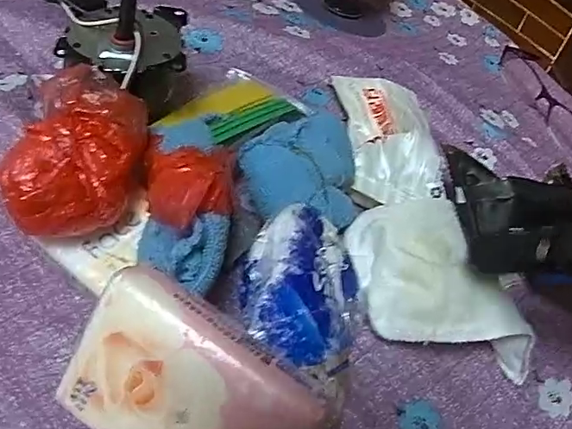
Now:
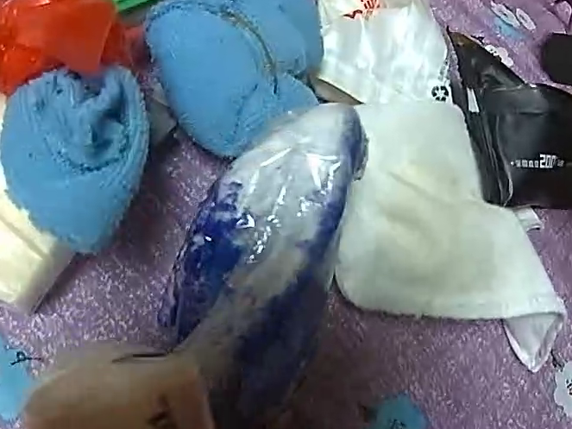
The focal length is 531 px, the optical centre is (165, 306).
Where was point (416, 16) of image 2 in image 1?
[418, 137]
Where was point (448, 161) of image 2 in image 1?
[443, 238]
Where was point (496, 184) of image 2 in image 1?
[479, 251]
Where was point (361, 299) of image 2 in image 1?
[386, 333]
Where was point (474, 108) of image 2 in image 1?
[462, 200]
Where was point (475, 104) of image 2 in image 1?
[462, 196]
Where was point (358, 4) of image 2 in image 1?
[377, 130]
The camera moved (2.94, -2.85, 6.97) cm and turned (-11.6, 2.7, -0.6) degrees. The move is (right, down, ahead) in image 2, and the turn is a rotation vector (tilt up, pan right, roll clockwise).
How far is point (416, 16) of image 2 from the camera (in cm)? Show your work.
Same point in image 1: (418, 137)
Lens distortion: too large to triangulate
Depth by eye ≈ 15.2 cm
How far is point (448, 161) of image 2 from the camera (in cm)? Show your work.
Same point in image 1: (443, 238)
Lens distortion: too large to triangulate
Depth by eye ≈ 14.6 cm
